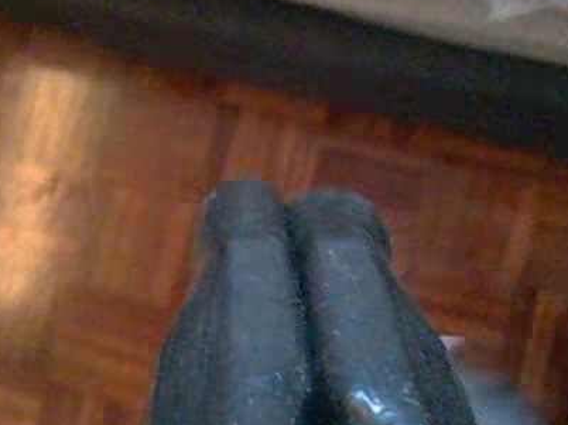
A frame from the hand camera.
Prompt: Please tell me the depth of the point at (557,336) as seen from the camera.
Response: 683 millimeters

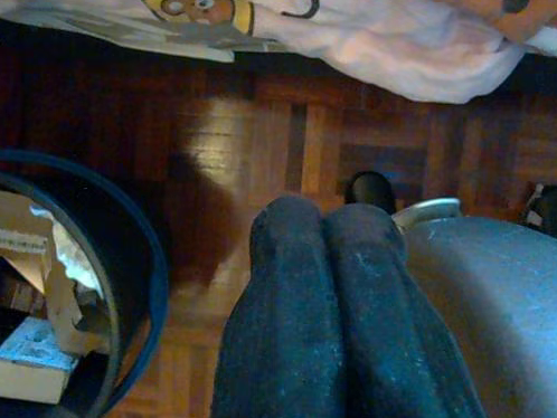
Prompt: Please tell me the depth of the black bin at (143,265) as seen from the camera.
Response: 488 millimeters

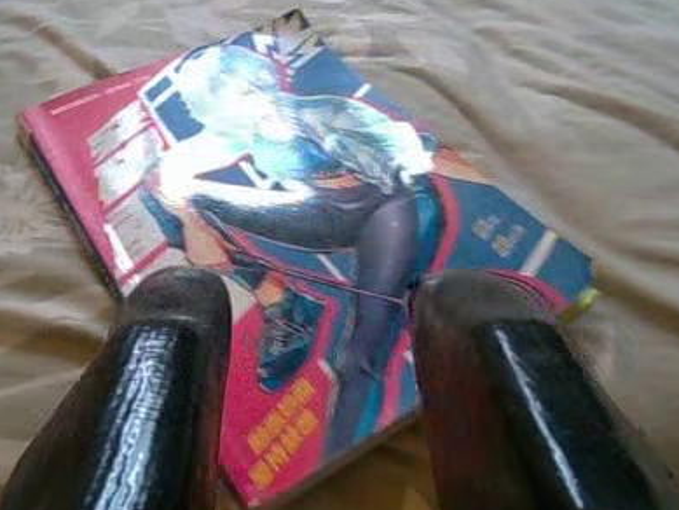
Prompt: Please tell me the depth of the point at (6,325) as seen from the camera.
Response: 240 millimeters

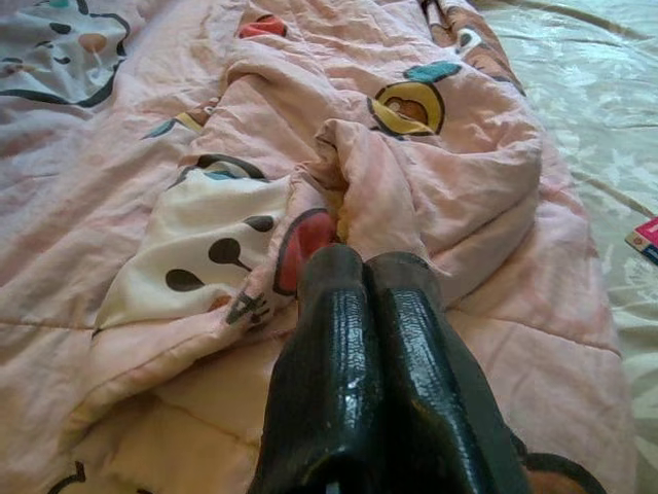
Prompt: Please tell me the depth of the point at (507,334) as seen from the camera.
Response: 253 millimeters

